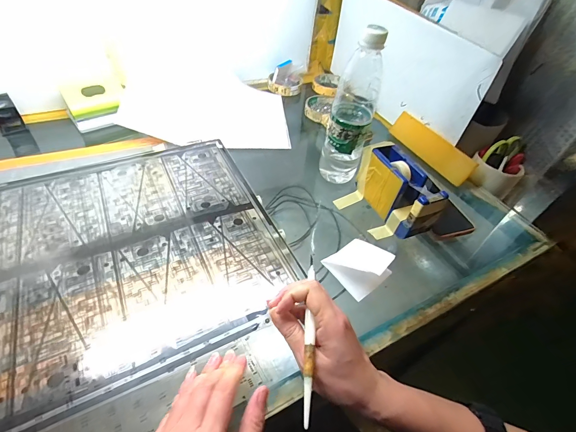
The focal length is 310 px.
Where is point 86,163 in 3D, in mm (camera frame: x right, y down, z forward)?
(-333, -87, 505)

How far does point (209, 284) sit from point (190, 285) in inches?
0.87

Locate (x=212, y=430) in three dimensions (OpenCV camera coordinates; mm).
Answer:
(-56, 159, 227)

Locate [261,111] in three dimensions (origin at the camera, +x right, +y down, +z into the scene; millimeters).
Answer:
(-58, -228, 667)

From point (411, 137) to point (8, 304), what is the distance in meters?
0.665

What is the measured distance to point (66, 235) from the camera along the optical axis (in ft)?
1.301

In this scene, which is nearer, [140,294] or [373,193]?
[140,294]

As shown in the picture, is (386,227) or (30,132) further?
(30,132)

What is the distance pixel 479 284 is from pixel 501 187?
237 millimetres

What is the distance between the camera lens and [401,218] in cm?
43.0

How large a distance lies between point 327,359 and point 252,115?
52.4 cm

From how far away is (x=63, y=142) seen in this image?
2.012ft

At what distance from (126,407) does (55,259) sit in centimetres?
20.5

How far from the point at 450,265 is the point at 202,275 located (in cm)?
51.5

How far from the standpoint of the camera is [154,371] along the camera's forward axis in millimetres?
297

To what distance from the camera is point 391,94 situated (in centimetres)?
66.2

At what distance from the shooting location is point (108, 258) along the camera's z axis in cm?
37.9

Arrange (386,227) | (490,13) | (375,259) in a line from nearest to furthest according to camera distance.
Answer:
(375,259)
(386,227)
(490,13)

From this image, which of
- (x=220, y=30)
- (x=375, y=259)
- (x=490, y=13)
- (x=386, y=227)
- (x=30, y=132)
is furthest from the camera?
(x=220, y=30)

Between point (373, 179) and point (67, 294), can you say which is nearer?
point (67, 294)

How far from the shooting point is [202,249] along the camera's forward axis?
1.309 ft

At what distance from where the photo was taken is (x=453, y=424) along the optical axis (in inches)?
10.50

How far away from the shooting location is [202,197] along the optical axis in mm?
467
